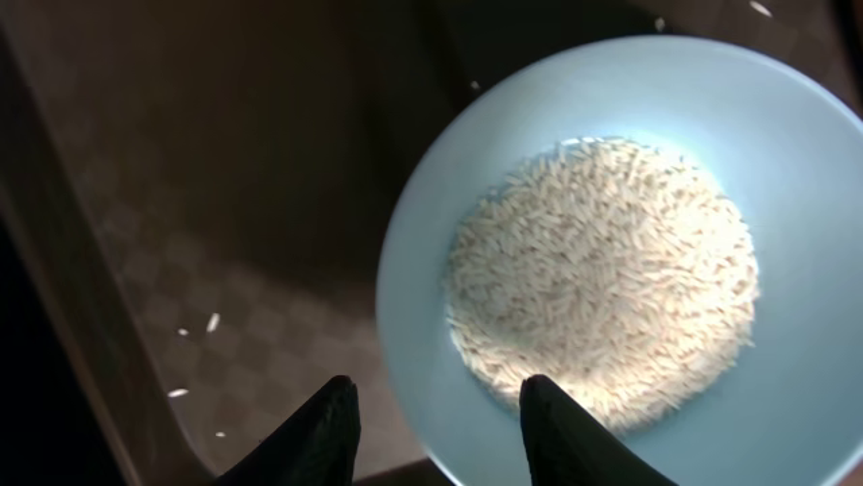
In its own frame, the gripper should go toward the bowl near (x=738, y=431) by 8.8 centimeters right and 3.1 centimeters down.
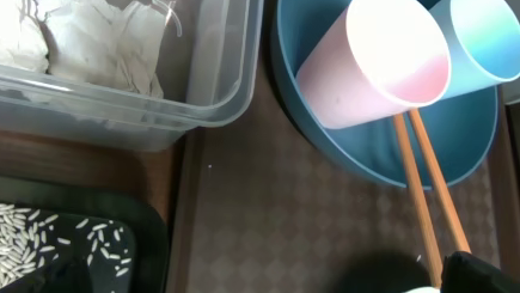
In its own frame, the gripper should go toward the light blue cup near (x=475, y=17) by 16.0 centimeters right and 2.4 centimeters up.
